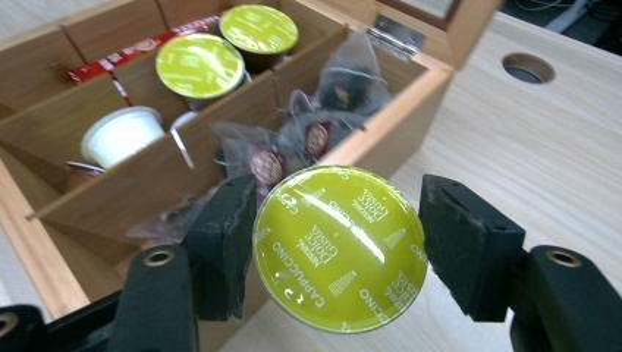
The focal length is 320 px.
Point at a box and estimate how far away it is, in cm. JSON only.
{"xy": [65, 228], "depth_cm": 14.8}
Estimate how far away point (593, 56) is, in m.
0.330
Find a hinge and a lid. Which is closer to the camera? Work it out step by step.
Hinge: pixel (396, 38), depth ≈ 21.3 cm
Lid: pixel (342, 260), depth ≈ 8.1 cm
Compare the depths: 8.1 < 21.3
Closer to the camera: lid
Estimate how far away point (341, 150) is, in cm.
15.7
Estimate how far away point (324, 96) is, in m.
0.197
